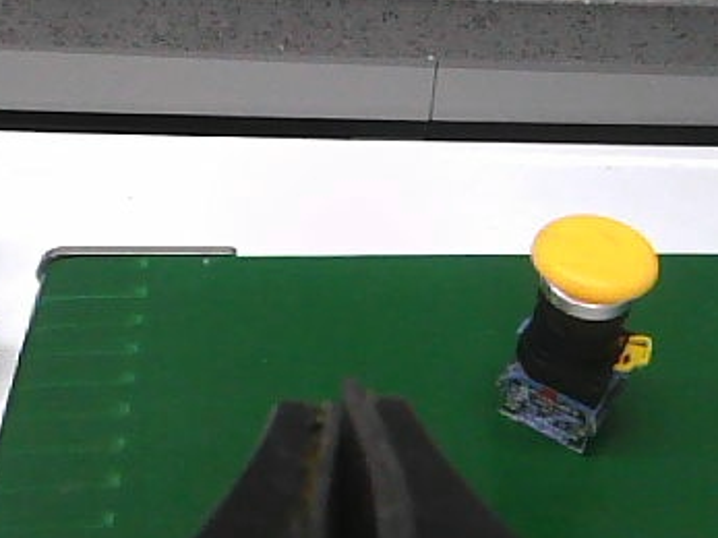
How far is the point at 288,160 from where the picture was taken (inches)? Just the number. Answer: 23.0
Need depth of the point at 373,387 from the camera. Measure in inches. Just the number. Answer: 14.4
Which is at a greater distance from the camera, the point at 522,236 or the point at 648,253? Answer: point at 522,236
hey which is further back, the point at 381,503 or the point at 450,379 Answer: point at 450,379
